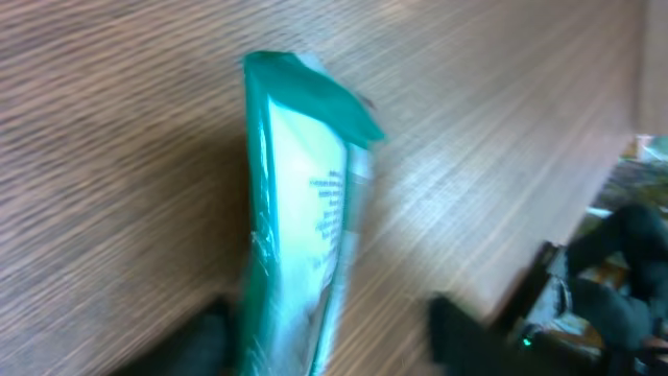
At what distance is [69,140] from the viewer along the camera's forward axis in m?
0.123

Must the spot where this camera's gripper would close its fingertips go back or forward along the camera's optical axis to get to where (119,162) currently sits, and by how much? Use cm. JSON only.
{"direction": "forward", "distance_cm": 3.8}

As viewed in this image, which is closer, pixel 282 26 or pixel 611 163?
pixel 282 26

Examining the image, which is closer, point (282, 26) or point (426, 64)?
point (282, 26)

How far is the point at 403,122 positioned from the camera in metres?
0.230

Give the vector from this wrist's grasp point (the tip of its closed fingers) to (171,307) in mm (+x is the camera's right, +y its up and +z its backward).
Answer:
(-75, -22, -62)

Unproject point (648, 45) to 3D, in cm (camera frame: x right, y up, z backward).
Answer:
(52.4, 24.0, -56.1)

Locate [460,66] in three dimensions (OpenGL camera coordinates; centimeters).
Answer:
(9.6, 9.4, -25.8)

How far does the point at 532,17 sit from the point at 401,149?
206mm

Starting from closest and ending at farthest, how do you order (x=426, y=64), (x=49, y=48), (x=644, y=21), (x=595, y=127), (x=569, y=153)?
1. (x=49, y=48)
2. (x=426, y=64)
3. (x=569, y=153)
4. (x=595, y=127)
5. (x=644, y=21)

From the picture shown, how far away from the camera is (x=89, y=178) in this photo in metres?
0.129

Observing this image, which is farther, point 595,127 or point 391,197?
point 595,127

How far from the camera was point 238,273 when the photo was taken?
17.5cm

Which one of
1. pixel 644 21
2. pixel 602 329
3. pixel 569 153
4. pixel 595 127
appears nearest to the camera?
pixel 602 329

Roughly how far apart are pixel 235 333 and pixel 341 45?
0.156 metres

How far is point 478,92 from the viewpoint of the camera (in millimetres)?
279

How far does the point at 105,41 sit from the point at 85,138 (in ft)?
0.121

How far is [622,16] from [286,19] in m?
0.539

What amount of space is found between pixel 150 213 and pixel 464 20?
246mm

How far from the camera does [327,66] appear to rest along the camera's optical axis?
0.184 meters

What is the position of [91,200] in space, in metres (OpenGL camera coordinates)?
(-0.095, -0.004, -0.130)

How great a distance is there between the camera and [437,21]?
0.761ft

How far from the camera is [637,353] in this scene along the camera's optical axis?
304 millimetres

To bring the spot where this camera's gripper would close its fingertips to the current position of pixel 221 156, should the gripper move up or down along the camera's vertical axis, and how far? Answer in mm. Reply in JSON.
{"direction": "up", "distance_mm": 49}

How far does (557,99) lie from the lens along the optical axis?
383mm

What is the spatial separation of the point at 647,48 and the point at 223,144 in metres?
0.726

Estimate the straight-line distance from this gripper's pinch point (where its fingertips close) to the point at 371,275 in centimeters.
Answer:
14.9
